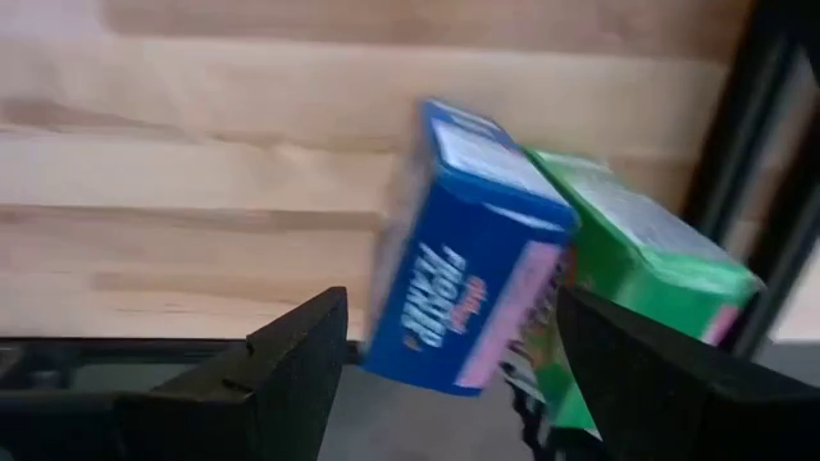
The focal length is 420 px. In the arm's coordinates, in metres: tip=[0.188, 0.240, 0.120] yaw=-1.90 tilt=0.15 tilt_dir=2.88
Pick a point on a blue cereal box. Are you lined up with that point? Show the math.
Blue cereal box: pixel (479, 228)
Spot straight below the gripper: (452, 271)
Gap right in the image ≈ 0.007 m
Gap up in the image ≈ 0.013 m
Image right, in the arm's axes = (cos(yaw), sin(yaw)) = (cos(-1.90), sin(-1.90)) = (-0.323, -0.946)
Image up, in the arm's axes = (-sin(yaw), cos(yaw)) = (0.946, -0.323)
Move = gap right × image right + gap up × image up = 0.007 × (-0.323, -0.946) + 0.013 × (0.946, -0.323) = (0.010, -0.011) m
New position = tip + move = (0.188, 0.240) + (0.010, -0.011) = (0.198, 0.229) m
Length of the move = √(0.010² + (-0.011)²) = 0.015 m
Lined up (within 0.02 m)? 0.015 < 0.02, so yes
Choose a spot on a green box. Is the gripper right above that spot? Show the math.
Green box: pixel (642, 260)
Spot straight below the gripper: (452, 271)
Gap right in the image ≈ 0.054 m
Gap up in the image ≈ 0.005 m
Image right, in the arm's axes = (cos(yaw), sin(yaw)) = (cos(-1.90), sin(-1.90)) = (-0.323, -0.946)
Image up, in the arm's axes = (-sin(yaw), cos(yaw)) = (0.946, -0.323)
Move = gap right × image right + gap up × image up = 0.054 × (-0.323, -0.946) + 0.005 × (0.946, -0.323) = (-0.013, -0.053) m
New position = tip + move = (0.188, 0.240) + (-0.013, -0.053) = (0.175, 0.187) m
Length of the move = √((-0.013)² + (-0.053)²) = 0.055 m
Lined up (within 0.02 m)? 0.055 ≥ 0.02, so no
